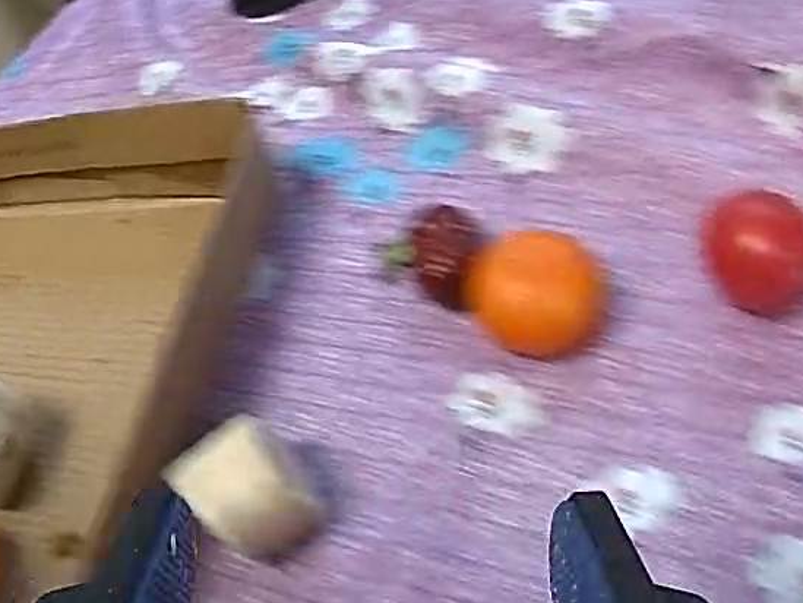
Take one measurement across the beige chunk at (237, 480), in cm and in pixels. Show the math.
Physical size ~ 3.3 cm
Edge pixels: (206, 437), (288, 549)
Size in the image = sqrt((288 - 206)**2 + (549 - 437)**2) = 139 px
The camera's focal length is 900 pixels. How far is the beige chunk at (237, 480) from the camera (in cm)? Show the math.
Distance from the camera = focal length * physical size / size in the image = 900 * 3.3 / 139 = 21.4 cm
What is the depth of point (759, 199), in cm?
20.8
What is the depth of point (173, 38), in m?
0.406
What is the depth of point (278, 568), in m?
0.214
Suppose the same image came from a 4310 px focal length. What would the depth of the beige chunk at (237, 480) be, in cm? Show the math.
Distance from the camera = focal length * physical size / size in the image = 4310 * 3.3 / 139 = 102.3 cm
